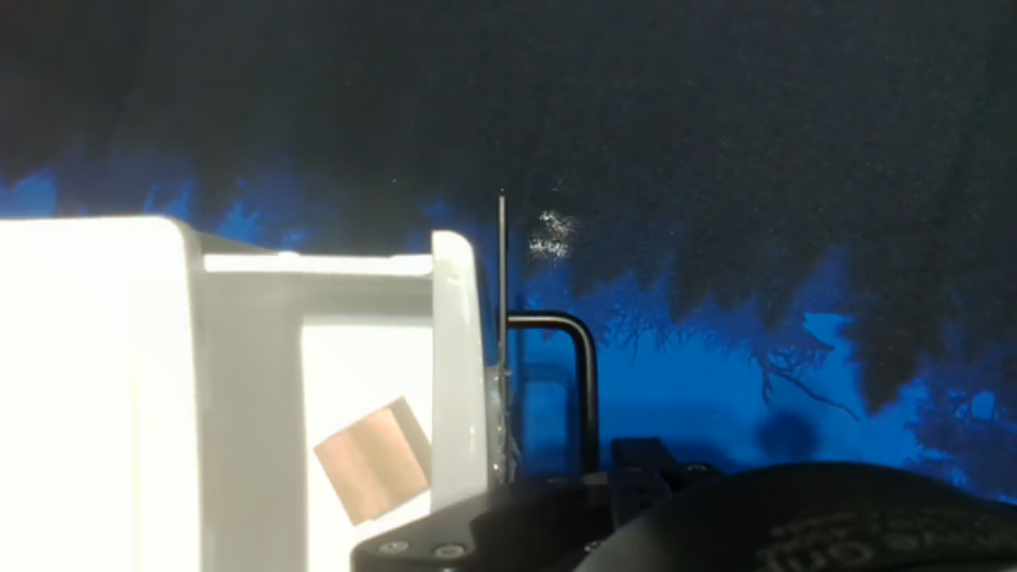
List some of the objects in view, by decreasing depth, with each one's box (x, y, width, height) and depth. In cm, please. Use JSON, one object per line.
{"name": "wooden block", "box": [315, 397, 116, 129], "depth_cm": 24.2}
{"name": "white plastic drawer unit", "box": [0, 218, 494, 354], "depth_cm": 18.1}

